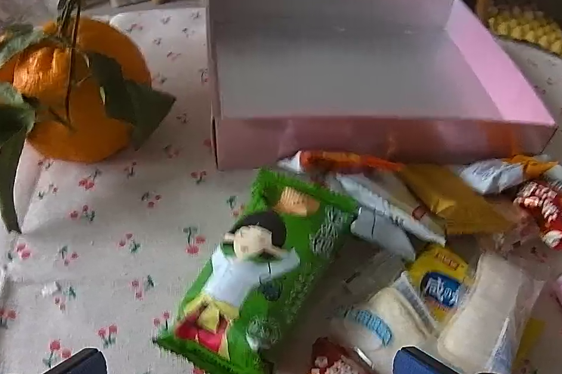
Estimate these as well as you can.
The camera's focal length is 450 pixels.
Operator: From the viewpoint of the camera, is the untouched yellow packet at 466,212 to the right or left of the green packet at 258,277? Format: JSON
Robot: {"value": "right"}
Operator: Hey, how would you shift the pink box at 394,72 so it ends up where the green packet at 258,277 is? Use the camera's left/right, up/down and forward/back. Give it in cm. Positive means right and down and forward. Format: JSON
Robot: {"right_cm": -12.1, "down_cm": 16.4, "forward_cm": -15.4}
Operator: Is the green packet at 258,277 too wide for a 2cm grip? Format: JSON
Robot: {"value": true}
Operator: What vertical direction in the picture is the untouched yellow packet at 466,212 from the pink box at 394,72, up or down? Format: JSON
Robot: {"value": "down"}
